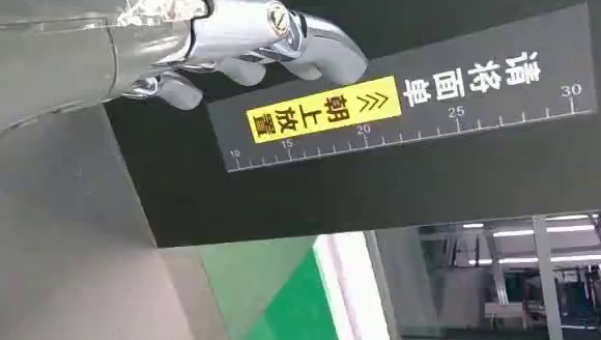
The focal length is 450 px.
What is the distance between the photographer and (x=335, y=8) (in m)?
0.233

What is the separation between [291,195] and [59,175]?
5.93 inches

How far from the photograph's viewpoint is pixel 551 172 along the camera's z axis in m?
0.219

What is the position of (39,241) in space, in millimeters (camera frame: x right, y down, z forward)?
(-159, 43, 254)

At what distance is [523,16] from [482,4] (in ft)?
0.058

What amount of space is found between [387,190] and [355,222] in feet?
0.093

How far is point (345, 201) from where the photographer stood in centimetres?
26.4

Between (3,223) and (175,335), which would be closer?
(3,223)

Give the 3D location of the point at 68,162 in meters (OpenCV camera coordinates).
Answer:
(-0.154, -0.005, 0.281)

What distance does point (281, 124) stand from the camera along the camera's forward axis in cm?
26.4

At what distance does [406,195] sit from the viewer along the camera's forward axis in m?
0.249

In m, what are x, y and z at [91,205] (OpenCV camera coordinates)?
(-0.144, 0.025, 0.292)

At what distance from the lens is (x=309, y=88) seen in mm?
251

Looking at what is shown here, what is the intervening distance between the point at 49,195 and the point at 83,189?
26mm

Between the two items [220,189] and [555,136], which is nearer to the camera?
[555,136]

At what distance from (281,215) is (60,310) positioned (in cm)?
15.1

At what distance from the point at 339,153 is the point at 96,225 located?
173 mm

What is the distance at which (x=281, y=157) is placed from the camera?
0.271m

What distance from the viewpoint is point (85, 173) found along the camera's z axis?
29.2cm

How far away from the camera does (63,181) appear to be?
10.85 inches

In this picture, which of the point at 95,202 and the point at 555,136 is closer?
the point at 555,136
